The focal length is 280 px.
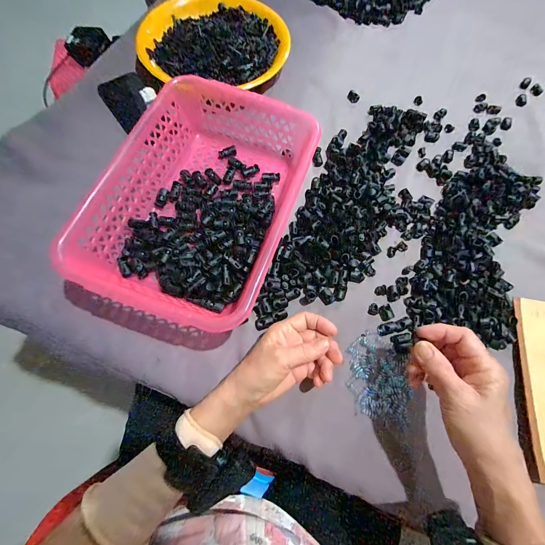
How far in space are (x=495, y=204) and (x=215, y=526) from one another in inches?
21.38

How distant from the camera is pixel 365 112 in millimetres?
475

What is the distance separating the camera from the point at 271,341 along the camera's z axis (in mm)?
301

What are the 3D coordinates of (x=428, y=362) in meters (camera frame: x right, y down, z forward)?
(0.146, 0.085, 0.255)

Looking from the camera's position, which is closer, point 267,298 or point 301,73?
point 267,298

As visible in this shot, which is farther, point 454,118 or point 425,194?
point 454,118

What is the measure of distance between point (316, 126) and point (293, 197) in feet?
0.363

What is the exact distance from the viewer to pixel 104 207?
33.7 centimetres

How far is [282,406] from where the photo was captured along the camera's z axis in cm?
32.0

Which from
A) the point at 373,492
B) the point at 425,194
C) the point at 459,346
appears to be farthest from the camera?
the point at 425,194

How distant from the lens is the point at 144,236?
1.218 ft

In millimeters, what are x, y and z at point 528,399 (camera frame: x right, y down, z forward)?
(303, 151, 317)

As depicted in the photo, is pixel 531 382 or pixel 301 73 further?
pixel 301 73

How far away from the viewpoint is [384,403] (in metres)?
0.322

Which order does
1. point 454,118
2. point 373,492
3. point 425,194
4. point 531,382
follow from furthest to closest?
point 454,118 → point 425,194 → point 531,382 → point 373,492

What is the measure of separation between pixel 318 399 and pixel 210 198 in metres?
0.297

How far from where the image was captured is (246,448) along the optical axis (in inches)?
11.80

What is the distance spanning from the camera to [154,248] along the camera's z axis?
1.202 ft

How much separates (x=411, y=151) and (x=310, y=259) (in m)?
0.260

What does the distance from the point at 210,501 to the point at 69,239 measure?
1.019 feet

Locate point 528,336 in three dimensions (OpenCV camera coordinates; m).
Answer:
(0.327, 0.082, 0.343)

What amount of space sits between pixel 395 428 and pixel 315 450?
0.314 ft

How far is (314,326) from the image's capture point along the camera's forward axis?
0.318m
